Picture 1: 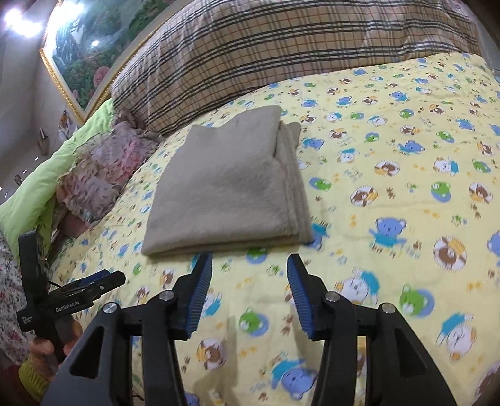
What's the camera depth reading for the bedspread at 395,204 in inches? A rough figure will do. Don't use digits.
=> Six inches
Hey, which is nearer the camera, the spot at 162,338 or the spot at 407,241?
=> The spot at 162,338
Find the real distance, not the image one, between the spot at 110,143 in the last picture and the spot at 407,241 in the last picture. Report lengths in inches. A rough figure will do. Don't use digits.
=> Thirty-three inches
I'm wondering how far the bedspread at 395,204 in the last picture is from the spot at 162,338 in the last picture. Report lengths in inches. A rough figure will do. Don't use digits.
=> Eight inches
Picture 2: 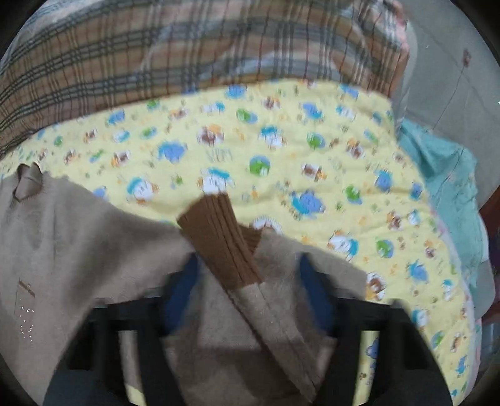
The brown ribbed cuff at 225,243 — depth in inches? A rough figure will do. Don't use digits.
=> Five inches
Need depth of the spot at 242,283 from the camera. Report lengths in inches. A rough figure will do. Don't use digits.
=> Four inches
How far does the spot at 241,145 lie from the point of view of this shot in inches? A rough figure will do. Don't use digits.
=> Eight inches
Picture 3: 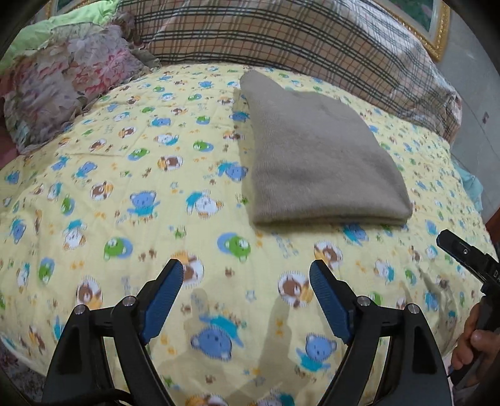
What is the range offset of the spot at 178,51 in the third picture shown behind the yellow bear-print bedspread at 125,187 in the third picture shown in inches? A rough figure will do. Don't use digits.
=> Eight inches
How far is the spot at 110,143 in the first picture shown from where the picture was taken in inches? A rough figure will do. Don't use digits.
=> Twenty-three inches
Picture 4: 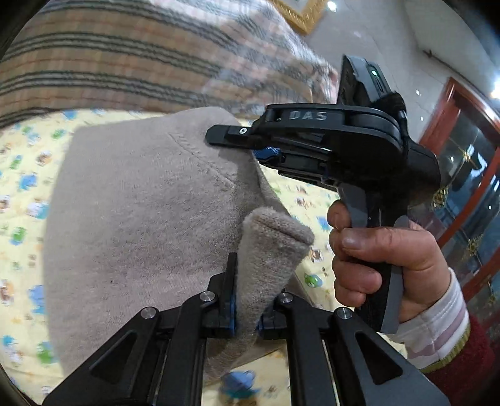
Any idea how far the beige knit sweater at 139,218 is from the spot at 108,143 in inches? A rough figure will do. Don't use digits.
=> Four inches
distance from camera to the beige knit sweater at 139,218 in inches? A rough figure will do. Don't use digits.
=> Five inches
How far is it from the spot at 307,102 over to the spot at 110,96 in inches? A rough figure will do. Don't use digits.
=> Twenty-three inches
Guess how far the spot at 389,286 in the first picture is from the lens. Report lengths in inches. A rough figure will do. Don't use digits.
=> Four inches
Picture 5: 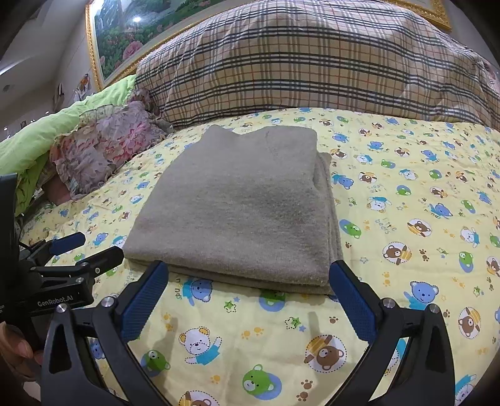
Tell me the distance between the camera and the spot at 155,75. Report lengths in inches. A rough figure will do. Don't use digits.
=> Twenty-one inches
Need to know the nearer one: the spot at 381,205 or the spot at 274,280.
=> The spot at 274,280
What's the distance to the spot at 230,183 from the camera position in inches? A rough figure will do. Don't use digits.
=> Eight inches
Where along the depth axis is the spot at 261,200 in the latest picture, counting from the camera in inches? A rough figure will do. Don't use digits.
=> Seven inches
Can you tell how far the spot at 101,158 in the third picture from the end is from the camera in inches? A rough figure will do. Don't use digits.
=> Eight inches
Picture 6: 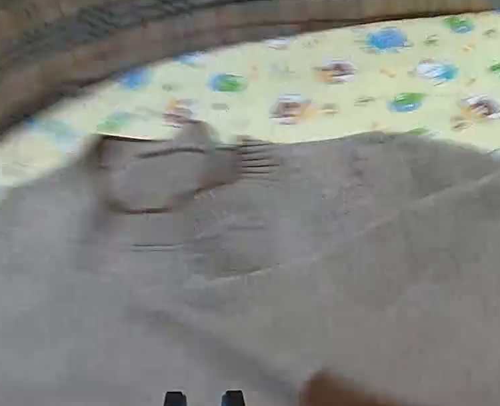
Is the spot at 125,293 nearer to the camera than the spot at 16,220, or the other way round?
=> The spot at 125,293
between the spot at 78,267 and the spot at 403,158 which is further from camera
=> The spot at 78,267
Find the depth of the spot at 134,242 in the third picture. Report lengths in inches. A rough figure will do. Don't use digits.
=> Six inches
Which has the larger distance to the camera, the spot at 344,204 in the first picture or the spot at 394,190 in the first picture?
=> The spot at 344,204 in the first picture
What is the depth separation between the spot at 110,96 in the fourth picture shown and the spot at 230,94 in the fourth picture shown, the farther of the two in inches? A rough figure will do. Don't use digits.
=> Six inches
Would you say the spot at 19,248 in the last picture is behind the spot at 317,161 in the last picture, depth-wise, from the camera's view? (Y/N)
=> Y
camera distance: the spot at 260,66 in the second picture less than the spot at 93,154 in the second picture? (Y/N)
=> N
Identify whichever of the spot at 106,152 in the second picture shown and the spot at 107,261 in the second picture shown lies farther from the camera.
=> The spot at 106,152 in the second picture shown
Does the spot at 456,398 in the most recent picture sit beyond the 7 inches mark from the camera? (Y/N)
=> N
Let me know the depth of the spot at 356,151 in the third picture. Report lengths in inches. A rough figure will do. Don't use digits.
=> Eight inches
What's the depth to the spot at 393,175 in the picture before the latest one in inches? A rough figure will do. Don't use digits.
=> Nine inches
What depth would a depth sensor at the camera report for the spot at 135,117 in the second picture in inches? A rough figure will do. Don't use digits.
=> Ten inches
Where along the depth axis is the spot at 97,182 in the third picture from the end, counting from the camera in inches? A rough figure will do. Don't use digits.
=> Five inches
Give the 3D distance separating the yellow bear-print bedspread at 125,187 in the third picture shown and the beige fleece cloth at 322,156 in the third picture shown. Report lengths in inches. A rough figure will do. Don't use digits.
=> Eight inches
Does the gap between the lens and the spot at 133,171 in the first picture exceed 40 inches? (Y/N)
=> N
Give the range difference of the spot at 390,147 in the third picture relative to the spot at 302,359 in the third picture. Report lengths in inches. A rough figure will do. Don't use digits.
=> Ten inches
